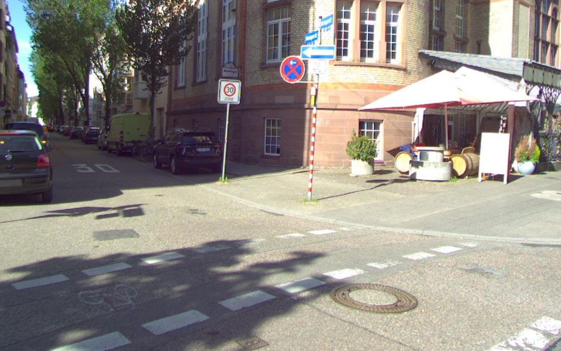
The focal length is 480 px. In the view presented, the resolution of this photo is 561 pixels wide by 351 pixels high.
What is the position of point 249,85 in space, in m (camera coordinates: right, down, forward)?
(-1.37, -3.76, 20.69)

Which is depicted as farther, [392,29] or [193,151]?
[392,29]

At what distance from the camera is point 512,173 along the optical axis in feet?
47.7

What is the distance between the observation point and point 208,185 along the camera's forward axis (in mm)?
13369

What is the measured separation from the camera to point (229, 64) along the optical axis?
2098cm

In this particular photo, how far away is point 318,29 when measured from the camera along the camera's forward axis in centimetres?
1804

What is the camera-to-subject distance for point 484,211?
9749 mm

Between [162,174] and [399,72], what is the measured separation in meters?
9.56

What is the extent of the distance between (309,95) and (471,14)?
13063 millimetres

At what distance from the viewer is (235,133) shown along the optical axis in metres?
21.7

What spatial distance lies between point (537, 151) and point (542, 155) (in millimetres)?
2388

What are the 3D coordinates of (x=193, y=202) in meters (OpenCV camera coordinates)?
(-1.83, 0.54, 10.03)

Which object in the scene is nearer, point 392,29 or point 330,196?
point 330,196

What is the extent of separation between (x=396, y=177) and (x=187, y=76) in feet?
59.3

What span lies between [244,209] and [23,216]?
12.9ft

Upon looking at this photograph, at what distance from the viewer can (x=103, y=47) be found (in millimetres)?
37791

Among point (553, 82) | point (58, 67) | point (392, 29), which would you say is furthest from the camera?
point (58, 67)

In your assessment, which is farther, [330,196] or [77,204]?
[330,196]

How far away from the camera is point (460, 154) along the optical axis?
48.4ft

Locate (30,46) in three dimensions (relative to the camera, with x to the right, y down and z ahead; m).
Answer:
(-17.66, -8.71, 32.46)

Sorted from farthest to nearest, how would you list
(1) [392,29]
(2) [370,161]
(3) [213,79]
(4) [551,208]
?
(3) [213,79]
(1) [392,29]
(2) [370,161]
(4) [551,208]

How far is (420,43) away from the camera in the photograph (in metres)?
19.1

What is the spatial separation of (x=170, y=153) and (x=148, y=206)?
814 centimetres
